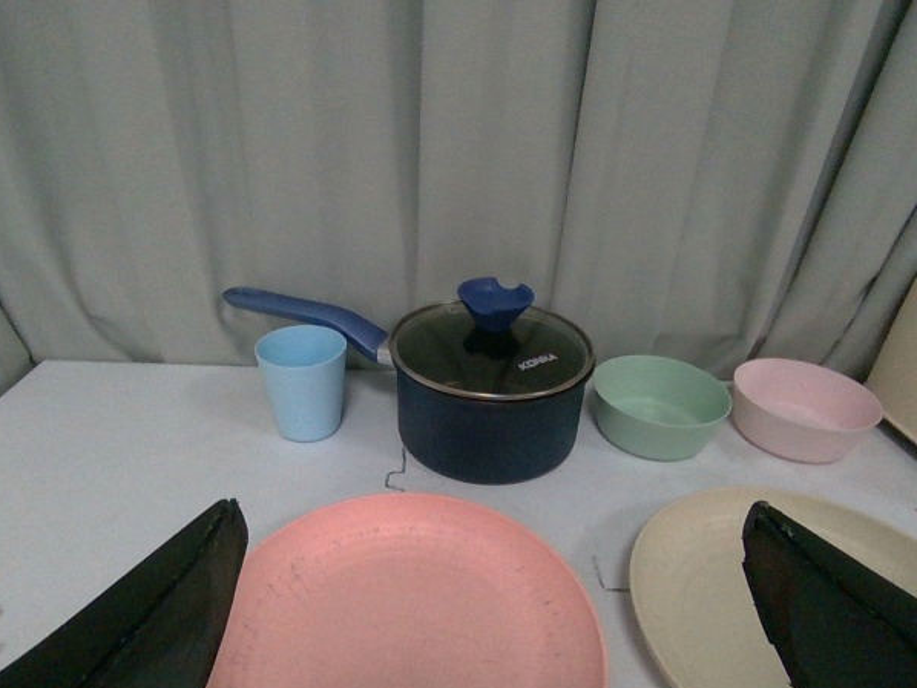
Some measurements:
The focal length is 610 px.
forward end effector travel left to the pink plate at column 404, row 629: 174 mm.
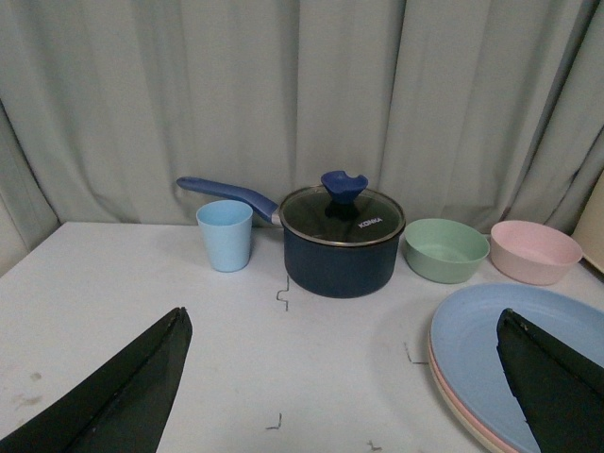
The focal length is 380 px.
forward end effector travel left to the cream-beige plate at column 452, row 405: 139 mm.
